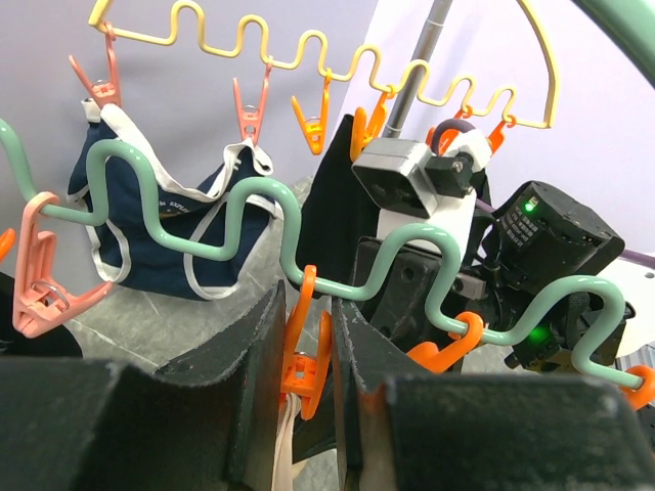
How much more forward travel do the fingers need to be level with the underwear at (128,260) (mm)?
Roughly 168 mm.
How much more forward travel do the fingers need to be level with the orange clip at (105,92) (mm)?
Roughly 214 mm.
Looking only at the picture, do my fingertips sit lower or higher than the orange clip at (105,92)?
Lower.
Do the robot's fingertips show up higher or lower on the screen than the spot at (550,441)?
Higher.
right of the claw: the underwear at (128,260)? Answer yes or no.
No.
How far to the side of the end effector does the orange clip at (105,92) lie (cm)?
Left 17.3 cm.
